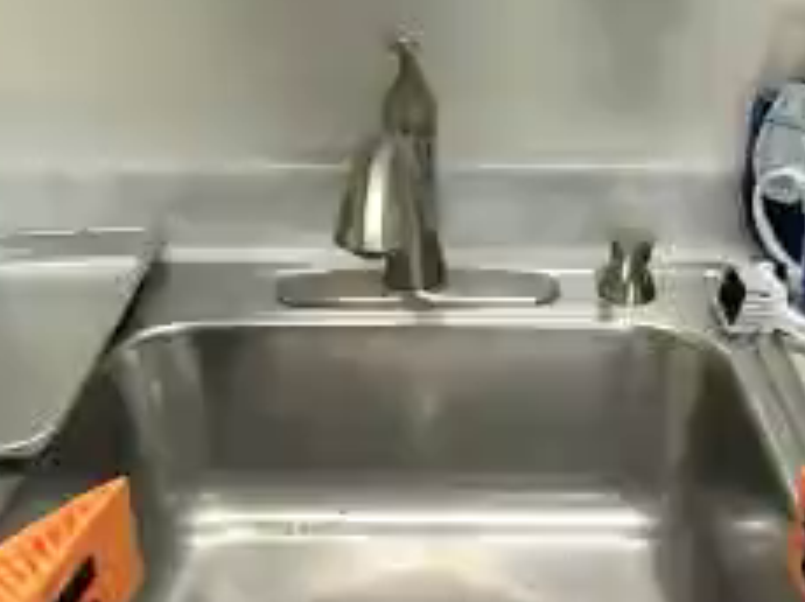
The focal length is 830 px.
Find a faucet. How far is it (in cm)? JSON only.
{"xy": [390, 208], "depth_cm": 51.0}
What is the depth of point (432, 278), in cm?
74.9
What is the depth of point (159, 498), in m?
0.772
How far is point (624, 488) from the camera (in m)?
0.782
